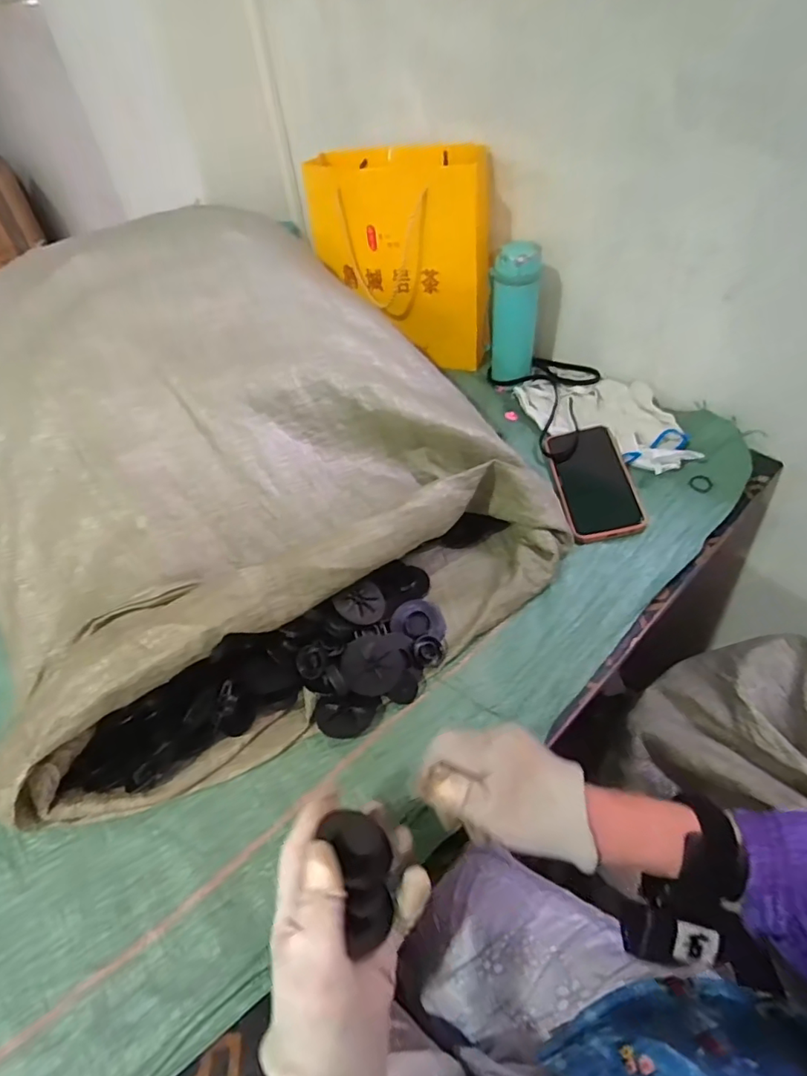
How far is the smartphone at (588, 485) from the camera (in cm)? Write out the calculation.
Opposite edges: (574, 431), (613, 538)
Physical span parallel to the image plane ~ 13.1 cm
Apparent span = sqrt((613 - 574)**2 + (538 - 431)**2) = 114 px
Focal length ~ 540 px
Distance = focal length * physical span / apparent span = 540 * 13.1 / 114 = 62.1 cm
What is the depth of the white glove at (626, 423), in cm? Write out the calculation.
Opposite edges: (515, 386), (703, 458)
Physical span parallel to the image plane ~ 25.5 cm
Apparent span = sqrt((703 - 515)**2 + (458 - 386)**2) = 201 px
Distance = focal length * physical span / apparent span = 540 * 25.5 / 201 = 68.5 cm
